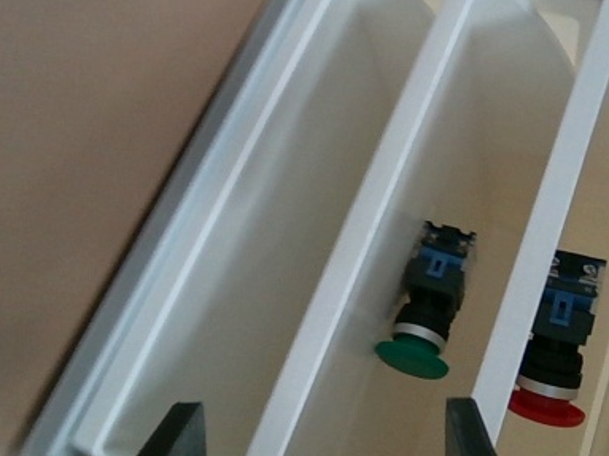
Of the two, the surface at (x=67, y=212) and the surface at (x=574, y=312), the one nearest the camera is the surface at (x=67, y=212).
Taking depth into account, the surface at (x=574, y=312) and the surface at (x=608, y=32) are 0.120 m apart.
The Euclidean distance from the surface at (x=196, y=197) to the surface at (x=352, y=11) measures 0.130 m.
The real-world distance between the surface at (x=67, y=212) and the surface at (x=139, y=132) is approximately 0.041 m.
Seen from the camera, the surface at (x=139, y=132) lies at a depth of 0.245 m.
